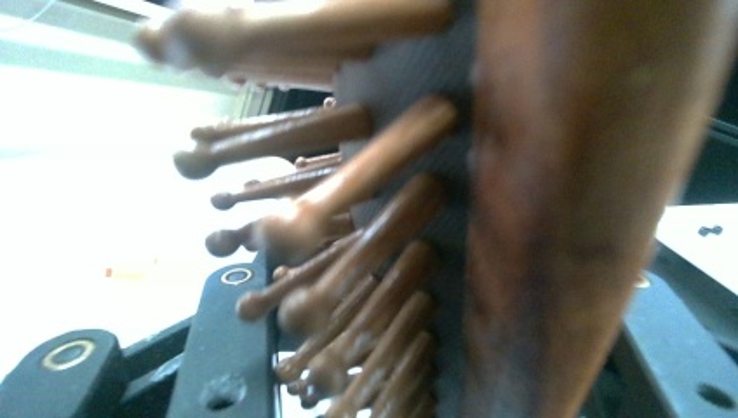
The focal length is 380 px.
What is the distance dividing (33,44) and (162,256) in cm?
129.4

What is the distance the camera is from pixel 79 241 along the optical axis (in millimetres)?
305

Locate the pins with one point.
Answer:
(348, 201)

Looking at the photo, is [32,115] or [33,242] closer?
[33,242]

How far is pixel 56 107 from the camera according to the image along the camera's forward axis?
127.1 centimetres

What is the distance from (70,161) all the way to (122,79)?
1.172 metres

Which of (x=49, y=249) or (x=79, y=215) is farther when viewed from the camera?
(x=79, y=215)

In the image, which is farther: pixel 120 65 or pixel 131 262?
pixel 120 65

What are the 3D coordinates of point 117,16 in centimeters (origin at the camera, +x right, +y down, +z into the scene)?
(-84.2, -64.6, 125.4)

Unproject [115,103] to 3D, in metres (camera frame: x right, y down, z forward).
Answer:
(-0.937, -0.391, 1.387)

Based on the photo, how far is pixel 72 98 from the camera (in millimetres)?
1286

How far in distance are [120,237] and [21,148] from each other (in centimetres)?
139.6

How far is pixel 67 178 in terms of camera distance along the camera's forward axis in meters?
0.376

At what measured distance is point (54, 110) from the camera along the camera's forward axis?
1.273 meters

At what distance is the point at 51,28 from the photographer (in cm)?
115.5

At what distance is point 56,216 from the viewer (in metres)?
0.318

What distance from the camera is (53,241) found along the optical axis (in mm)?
294

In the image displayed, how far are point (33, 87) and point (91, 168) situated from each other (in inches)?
45.42
